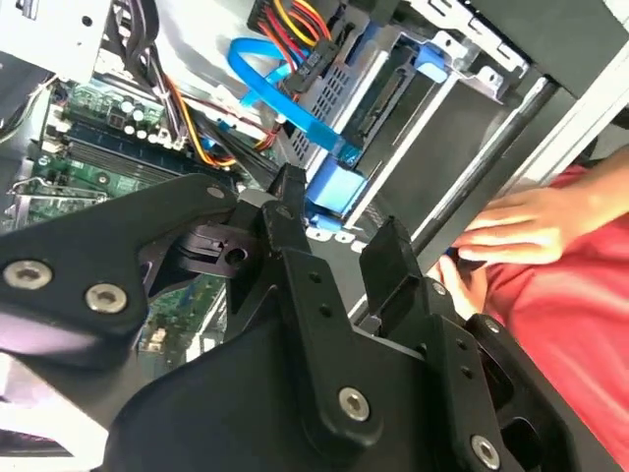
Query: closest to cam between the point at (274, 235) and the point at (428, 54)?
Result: The point at (274, 235).
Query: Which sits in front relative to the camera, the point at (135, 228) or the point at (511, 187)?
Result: The point at (135, 228).
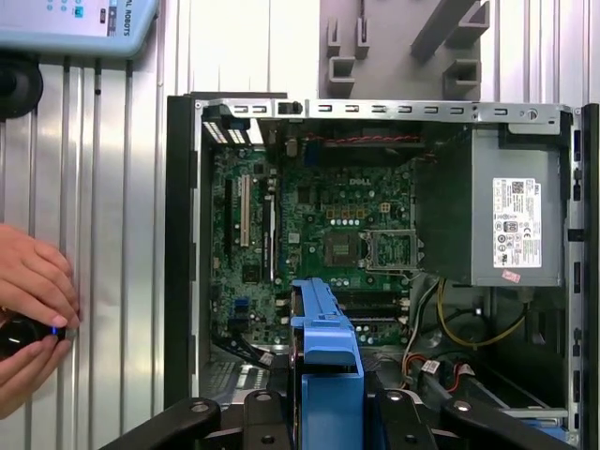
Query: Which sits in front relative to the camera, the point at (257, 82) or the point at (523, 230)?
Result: The point at (523, 230).
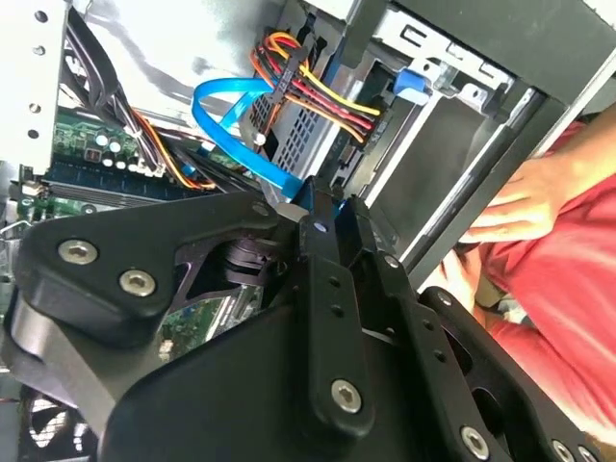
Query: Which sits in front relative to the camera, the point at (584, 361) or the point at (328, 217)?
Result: The point at (328, 217).
